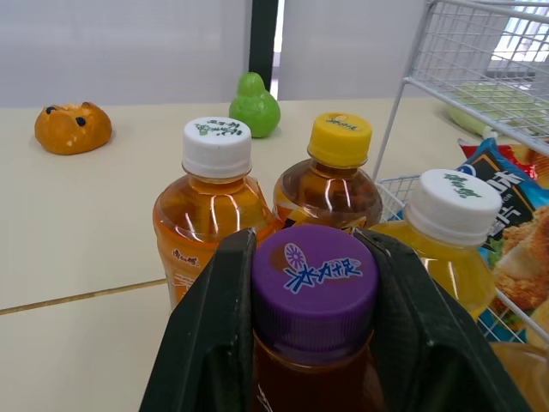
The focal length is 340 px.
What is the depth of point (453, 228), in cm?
11.7
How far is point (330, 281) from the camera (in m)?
0.07
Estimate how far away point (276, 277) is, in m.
0.08
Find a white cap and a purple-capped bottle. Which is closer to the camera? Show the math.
White cap: at (216, 142), depth: about 13.4 cm
Purple-capped bottle: at (313, 274), depth: about 7.7 cm
Depths: 7.7 < 13.4
Closer: purple-capped bottle
